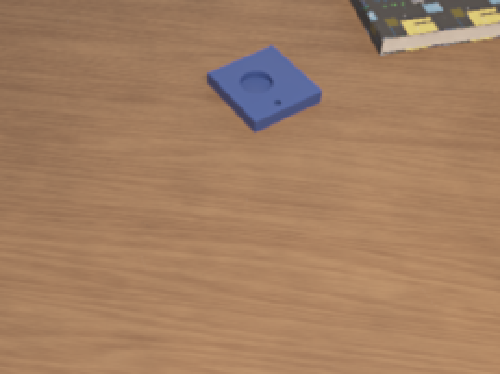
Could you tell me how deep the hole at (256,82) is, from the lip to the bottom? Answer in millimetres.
Around 7 mm
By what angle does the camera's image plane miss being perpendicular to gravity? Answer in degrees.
Around 41°
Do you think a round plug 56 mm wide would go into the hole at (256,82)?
Nope
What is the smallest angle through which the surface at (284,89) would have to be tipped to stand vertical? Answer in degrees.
Around 90°
